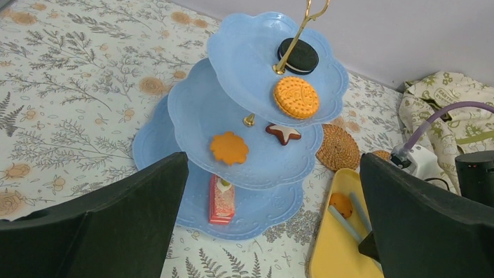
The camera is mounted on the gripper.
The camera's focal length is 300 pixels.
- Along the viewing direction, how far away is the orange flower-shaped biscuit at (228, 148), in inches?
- 13 inches
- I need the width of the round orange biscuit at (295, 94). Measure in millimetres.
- 46 millimetres
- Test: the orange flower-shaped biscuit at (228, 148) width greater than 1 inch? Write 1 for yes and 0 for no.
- 1
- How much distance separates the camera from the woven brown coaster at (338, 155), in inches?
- 22 inches
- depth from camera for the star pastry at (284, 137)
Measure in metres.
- 0.39 metres
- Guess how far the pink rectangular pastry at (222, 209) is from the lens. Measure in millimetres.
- 376 millimetres
